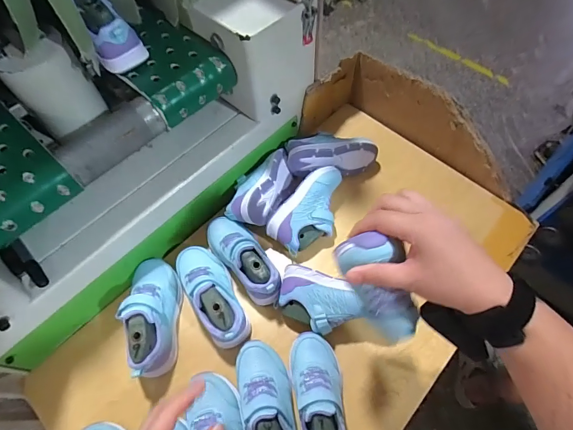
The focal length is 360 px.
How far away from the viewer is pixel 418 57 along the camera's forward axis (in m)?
2.039

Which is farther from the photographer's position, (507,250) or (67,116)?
(507,250)

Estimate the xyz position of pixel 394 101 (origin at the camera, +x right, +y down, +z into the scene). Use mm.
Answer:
(231, -241, 747)

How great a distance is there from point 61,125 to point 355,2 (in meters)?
2.226

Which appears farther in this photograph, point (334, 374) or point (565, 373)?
point (334, 374)

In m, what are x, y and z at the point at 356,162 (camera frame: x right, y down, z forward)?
(0.139, -0.103, 0.698)

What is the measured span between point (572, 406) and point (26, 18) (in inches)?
27.44

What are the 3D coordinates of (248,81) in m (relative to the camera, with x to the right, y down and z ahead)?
(-0.059, -0.212, 0.568)

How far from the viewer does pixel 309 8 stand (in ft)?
1.755

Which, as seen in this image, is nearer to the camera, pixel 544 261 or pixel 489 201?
pixel 489 201

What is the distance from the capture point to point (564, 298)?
1.162 m

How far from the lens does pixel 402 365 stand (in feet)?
1.807

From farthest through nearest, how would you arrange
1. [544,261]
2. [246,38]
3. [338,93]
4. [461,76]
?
1. [461,76]
2. [544,261]
3. [338,93]
4. [246,38]

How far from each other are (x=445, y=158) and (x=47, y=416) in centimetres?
83.7

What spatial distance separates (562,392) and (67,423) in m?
0.620

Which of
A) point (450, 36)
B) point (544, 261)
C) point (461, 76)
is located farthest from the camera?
point (450, 36)

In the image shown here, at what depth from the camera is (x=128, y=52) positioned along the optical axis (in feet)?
1.730

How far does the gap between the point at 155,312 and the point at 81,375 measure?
0.165 m

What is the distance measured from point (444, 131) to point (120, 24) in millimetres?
589

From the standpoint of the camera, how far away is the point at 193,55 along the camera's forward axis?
0.545 metres

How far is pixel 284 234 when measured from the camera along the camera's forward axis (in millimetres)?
626

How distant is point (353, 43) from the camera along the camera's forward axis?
88.65 inches

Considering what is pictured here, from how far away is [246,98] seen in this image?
609 mm
